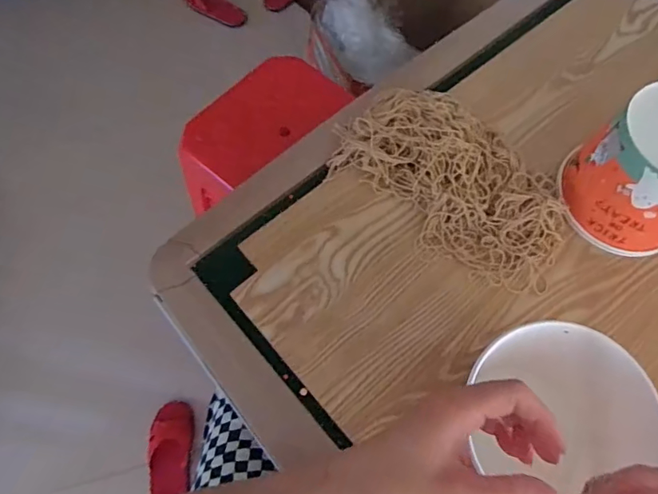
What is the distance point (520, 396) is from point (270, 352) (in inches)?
12.72

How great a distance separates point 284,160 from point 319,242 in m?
0.130

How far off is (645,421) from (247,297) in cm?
40.5

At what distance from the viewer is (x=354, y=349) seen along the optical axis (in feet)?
1.801

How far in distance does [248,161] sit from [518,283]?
543mm

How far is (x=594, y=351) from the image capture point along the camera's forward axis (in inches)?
15.98

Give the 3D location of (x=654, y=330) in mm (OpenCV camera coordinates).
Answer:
(372, 96, 535)

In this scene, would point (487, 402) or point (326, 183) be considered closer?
point (487, 402)

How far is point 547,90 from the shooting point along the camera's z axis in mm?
668

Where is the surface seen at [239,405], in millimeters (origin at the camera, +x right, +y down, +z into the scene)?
(-93, 168, 536)

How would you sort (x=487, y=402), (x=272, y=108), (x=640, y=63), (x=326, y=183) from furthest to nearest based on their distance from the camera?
(x=272, y=108), (x=640, y=63), (x=326, y=183), (x=487, y=402)

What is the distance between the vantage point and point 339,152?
633mm

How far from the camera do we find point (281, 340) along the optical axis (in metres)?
0.548

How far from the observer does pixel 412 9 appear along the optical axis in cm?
104.6

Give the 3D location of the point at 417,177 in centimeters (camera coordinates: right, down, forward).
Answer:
(10.9, -8.6, 59.9)

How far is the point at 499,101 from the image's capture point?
66.9 cm

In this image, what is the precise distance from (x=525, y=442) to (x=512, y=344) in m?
0.129

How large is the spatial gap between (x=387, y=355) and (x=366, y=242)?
13.5 cm

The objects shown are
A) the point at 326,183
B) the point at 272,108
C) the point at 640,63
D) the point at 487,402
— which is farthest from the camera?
the point at 272,108

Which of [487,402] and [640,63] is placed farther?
[640,63]

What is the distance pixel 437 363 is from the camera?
53.5cm

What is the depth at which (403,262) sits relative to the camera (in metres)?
0.579

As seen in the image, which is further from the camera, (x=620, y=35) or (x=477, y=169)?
(x=620, y=35)
